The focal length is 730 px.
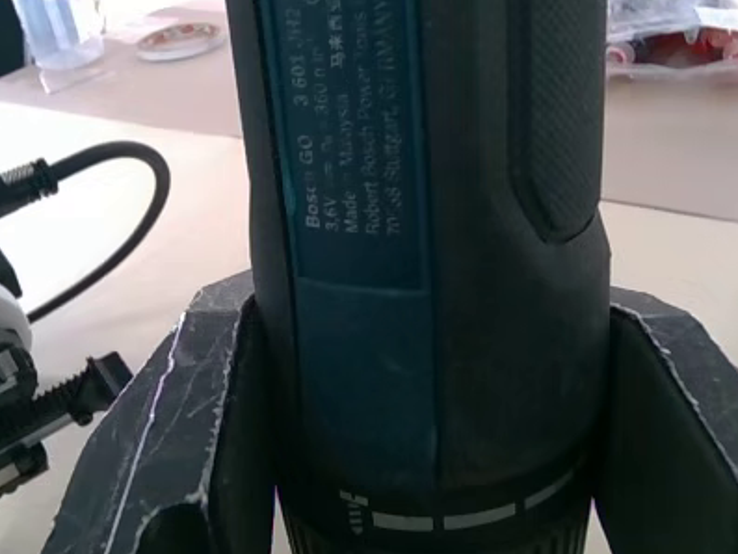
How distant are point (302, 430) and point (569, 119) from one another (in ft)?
0.133

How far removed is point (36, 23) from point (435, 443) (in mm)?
746

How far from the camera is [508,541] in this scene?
0.076 meters

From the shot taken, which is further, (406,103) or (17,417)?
(17,417)

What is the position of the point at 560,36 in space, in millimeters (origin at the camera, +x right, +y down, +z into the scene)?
(16, -21, 61)

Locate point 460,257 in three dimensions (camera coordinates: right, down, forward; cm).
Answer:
(0.8, -0.2, 6.4)

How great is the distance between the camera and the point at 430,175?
6.2 centimetres

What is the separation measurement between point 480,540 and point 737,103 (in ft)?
1.624

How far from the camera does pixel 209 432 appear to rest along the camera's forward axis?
0.063m

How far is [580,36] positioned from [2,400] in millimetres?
192

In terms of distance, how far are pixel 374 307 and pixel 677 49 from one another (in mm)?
483

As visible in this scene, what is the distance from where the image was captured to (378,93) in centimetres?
6.0

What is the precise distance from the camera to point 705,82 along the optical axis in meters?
0.520

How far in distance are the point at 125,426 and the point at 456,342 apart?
0.030 metres

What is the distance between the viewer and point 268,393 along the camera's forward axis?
0.259ft

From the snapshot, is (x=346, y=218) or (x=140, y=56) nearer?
(x=346, y=218)

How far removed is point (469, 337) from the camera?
6.6cm

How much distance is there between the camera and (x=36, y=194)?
0.209 metres

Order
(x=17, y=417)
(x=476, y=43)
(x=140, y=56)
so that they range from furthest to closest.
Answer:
(x=140, y=56), (x=17, y=417), (x=476, y=43)

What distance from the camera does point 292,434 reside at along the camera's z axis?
0.256ft

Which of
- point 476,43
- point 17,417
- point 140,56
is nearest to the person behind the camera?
point 476,43

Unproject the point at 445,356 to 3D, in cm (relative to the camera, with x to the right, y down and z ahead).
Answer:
(0.7, 0.7, 6.7)
